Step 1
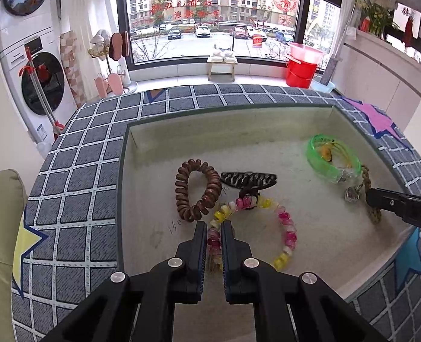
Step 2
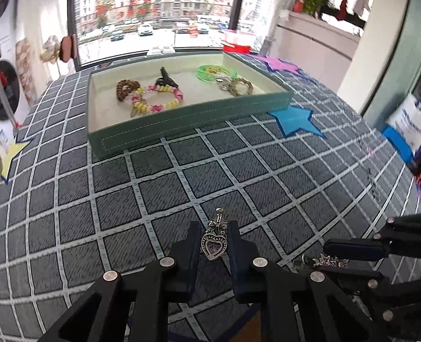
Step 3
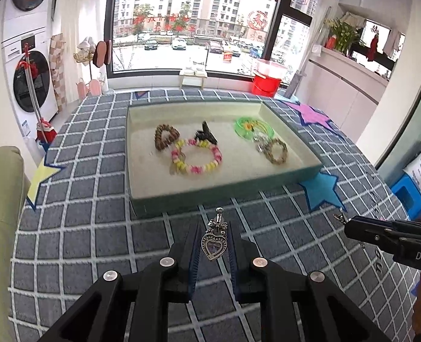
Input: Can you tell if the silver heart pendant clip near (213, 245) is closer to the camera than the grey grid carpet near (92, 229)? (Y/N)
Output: Y
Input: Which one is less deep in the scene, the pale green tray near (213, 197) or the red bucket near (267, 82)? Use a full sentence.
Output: Between the red bucket near (267, 82) and the pale green tray near (213, 197), the nearer to the camera turns out to be the pale green tray.
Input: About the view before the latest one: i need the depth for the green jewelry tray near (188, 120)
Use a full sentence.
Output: In camera coordinates, the green jewelry tray near (188, 120) has a depth of 200 mm.
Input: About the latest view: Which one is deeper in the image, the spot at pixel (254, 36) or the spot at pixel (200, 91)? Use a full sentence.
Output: From the camera's viewpoint, the farther of the spot at pixel (200, 91) and the spot at pixel (254, 36) is the spot at pixel (254, 36).
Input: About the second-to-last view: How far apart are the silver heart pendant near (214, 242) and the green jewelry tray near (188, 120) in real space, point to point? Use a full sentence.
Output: In the real scene, the silver heart pendant near (214, 242) and the green jewelry tray near (188, 120) are separated by 133 mm, point to point.
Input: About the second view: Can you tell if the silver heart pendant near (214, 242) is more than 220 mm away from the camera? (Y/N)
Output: N
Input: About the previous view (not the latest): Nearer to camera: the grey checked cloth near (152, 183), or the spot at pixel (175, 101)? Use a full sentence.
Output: Depth-wise, of the grey checked cloth near (152, 183) and the spot at pixel (175, 101), the nearer is the grey checked cloth near (152, 183).
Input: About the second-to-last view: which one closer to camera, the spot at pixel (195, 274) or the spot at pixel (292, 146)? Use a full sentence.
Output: Of the spot at pixel (195, 274) and the spot at pixel (292, 146), the camera is closer to the spot at pixel (195, 274).
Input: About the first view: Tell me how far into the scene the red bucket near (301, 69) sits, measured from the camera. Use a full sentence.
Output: The red bucket near (301, 69) is at a depth of 1419 mm.
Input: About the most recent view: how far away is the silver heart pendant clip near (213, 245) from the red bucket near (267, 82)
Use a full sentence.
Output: A straight line from the red bucket near (267, 82) to the silver heart pendant clip near (213, 245) would be 1976 mm long.
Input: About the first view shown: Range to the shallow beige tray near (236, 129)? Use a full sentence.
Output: From where the picture was taken, the shallow beige tray near (236, 129) is about 209 mm away.
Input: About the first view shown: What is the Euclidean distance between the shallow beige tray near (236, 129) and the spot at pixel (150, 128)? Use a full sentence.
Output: The distance from the shallow beige tray near (236, 129) to the spot at pixel (150, 128) is 97 mm.
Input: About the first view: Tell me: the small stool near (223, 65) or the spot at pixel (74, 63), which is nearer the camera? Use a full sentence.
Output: Between the spot at pixel (74, 63) and the small stool near (223, 65), the nearer to the camera turns out to be the spot at pixel (74, 63).
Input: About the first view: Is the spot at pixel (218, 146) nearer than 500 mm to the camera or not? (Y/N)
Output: Y
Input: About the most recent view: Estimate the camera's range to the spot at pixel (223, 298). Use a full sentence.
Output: The spot at pixel (223, 298) sits 143 mm from the camera.
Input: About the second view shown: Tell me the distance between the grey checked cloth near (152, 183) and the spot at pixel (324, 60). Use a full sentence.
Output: The Euclidean distance from the grey checked cloth near (152, 183) to the spot at pixel (324, 60) measures 1852 mm.
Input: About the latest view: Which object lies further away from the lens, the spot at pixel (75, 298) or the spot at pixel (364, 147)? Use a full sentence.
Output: Of the pair the spot at pixel (75, 298) and the spot at pixel (364, 147), the one farther out is the spot at pixel (364, 147).
